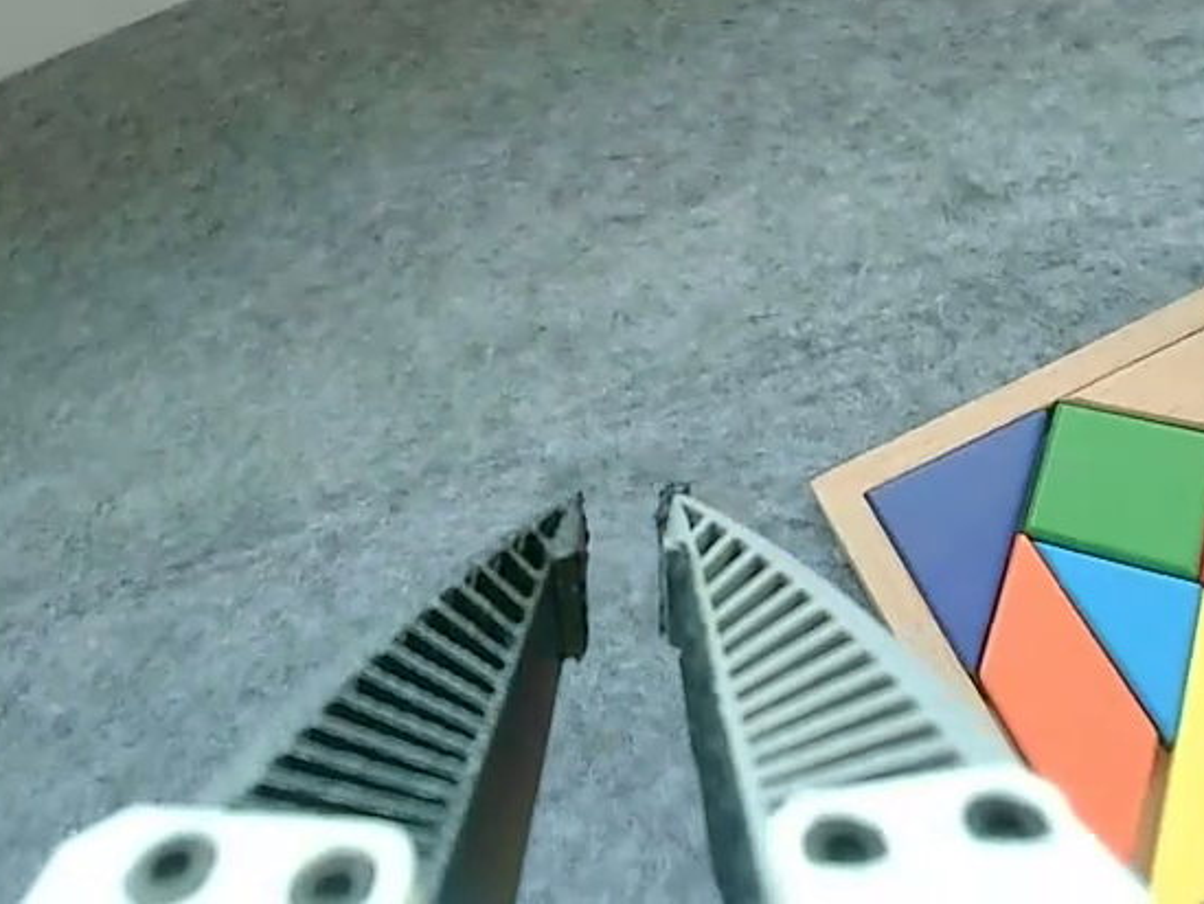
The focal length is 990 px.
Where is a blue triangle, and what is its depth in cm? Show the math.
Pixel: (1143, 613)
Edges: (1101, 646), (1194, 584)
Span in pixels = sqrt((1194 - 1101)^2 + (646 - 584)^2) = 112 px
Real span ≈ 2.4 cm
Distance = focal length * real span / span in pixels = 990 * 2.4 / 112 = 21.2 cm
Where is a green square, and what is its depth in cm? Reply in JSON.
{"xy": [1123, 492], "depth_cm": 22.2}
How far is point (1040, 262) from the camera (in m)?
0.267
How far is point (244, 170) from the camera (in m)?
0.377
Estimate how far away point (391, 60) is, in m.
0.388
